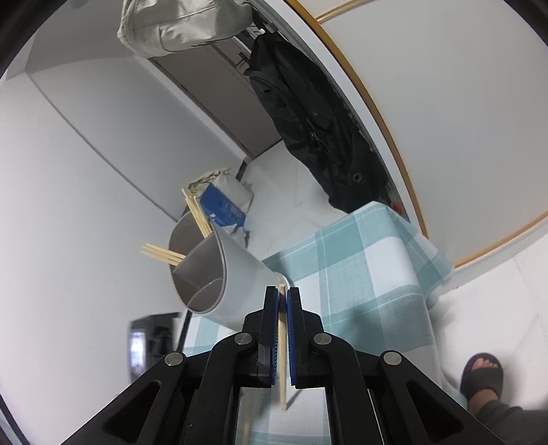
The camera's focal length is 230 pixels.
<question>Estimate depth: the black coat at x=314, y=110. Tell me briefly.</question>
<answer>Approximately 36.2 cm.</answer>
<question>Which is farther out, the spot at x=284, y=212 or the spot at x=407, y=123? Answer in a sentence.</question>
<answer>The spot at x=284, y=212 is further away.</answer>
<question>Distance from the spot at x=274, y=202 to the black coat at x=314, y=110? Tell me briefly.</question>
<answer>Straight line: 119.7 cm.</answer>
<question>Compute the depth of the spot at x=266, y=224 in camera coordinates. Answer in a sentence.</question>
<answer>It's about 141.7 cm away.</answer>
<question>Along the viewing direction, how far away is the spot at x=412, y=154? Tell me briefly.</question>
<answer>25.0 cm.</answer>
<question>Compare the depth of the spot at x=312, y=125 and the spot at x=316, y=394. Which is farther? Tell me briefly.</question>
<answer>The spot at x=312, y=125, by depth.</answer>
